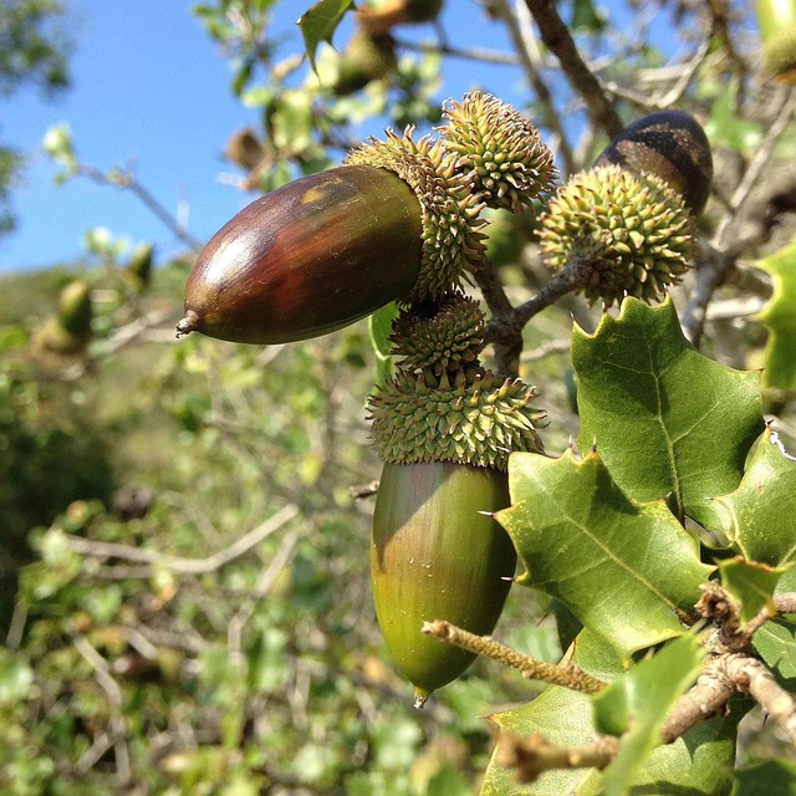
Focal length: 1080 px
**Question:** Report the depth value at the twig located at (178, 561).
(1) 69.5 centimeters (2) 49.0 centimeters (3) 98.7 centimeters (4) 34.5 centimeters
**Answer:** 4

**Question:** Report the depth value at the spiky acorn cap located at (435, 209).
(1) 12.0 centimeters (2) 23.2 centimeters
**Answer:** 1

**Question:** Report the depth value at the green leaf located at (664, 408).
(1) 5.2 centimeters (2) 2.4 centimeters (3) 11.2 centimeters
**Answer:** 3

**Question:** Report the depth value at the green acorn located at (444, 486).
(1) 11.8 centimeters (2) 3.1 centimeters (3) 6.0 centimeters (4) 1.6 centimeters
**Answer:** 1

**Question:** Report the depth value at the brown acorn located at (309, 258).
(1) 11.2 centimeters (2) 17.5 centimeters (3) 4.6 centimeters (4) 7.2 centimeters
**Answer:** 1

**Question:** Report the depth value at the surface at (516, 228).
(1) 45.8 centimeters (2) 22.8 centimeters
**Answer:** 2

